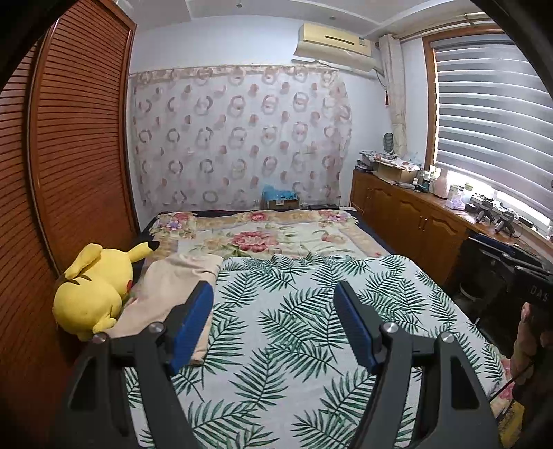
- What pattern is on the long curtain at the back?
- It has rows of ring shapes on a pale background.
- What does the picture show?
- A bedroom with a leaf-print sheet spread over the bed, a yellow plush toy on the left, a cluttered wooden cabinet on the right, and dark gripper fingers in the foreground.
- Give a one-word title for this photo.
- Bedroom
- Report the depth value at the folded cloth located at (173,294).
- 1.2ft.
